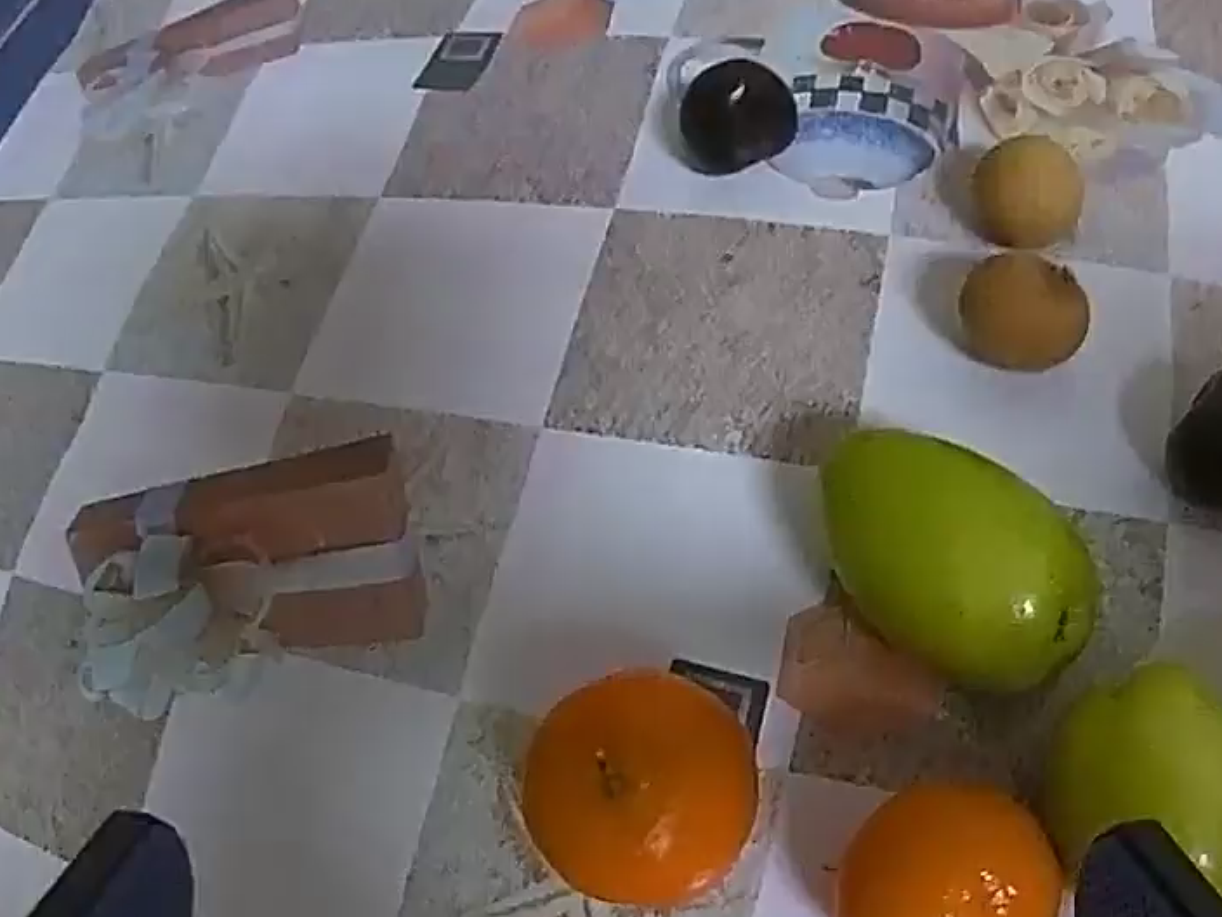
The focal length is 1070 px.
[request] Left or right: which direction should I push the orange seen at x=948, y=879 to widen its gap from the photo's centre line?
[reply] right
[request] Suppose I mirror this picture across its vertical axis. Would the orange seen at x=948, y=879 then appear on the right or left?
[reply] left
